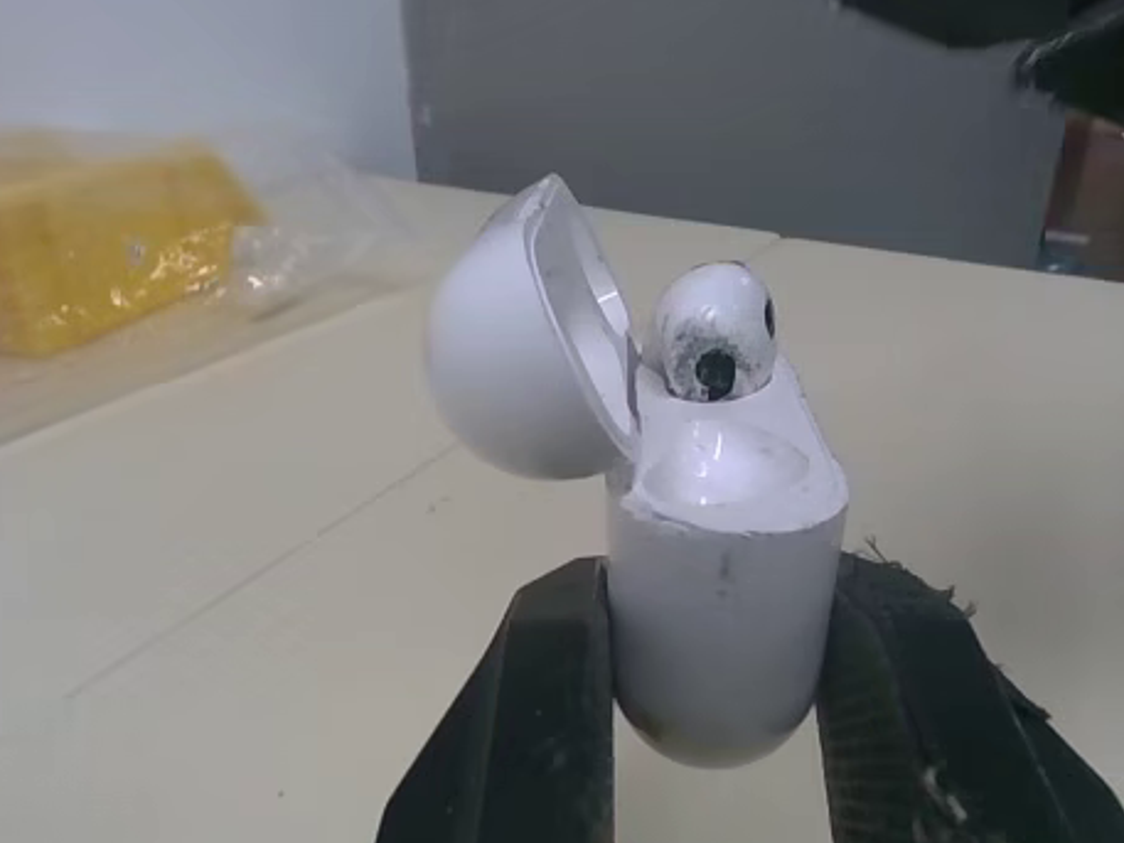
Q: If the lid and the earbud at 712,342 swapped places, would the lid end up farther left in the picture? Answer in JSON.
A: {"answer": "no"}
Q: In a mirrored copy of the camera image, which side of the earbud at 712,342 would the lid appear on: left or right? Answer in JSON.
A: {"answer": "right"}
